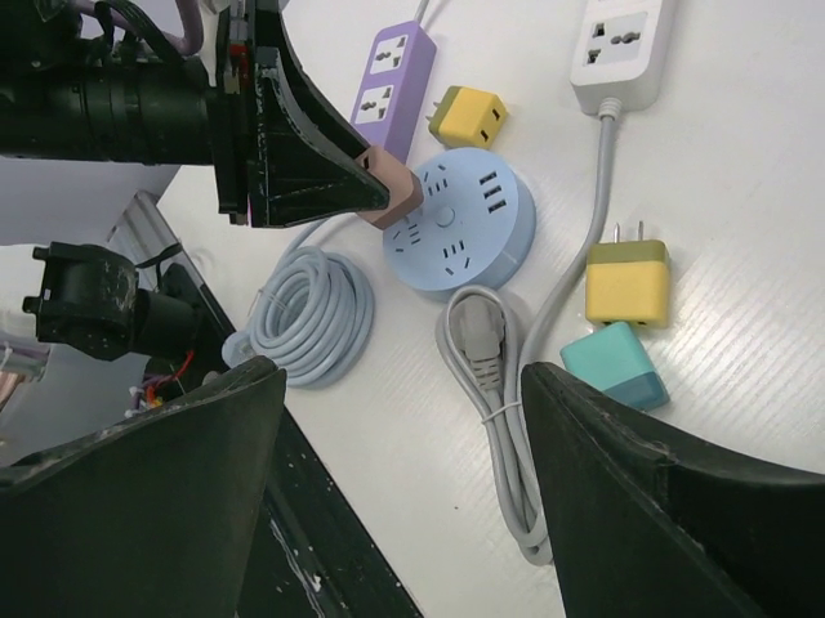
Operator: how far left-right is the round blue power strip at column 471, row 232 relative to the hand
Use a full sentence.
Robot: For the fingers to line up with the round blue power strip at column 471, row 232, the hand should shift 4.3 centimetres right.
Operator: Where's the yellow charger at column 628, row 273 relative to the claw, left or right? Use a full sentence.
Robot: To grasp the yellow charger at column 628, row 273, the jaws have to slide right.
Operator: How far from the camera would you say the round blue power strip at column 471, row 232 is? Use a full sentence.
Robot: Along the camera's viewing axis, the round blue power strip at column 471, row 232 is 33.3 centimetres out.
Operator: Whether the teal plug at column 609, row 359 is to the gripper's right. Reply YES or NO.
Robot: YES
